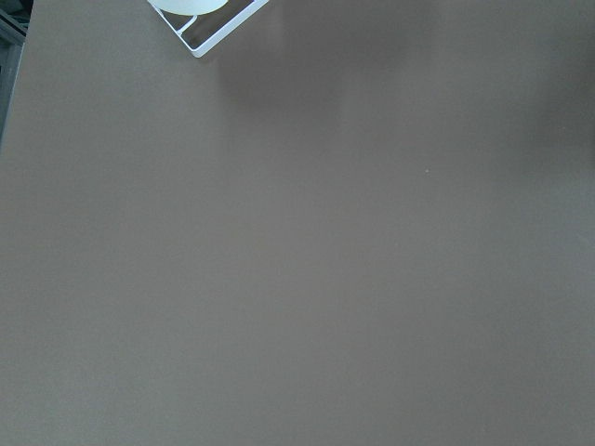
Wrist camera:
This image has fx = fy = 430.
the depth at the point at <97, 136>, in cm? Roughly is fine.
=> Its depth is about 40 cm.
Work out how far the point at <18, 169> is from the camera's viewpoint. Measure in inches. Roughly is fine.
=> Its depth is about 16 in.
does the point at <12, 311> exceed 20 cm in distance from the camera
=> Yes
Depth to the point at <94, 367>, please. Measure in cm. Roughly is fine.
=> 39 cm from the camera.
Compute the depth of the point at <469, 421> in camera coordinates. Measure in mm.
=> Depth: 369 mm.
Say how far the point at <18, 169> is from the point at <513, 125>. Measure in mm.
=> approx 458 mm
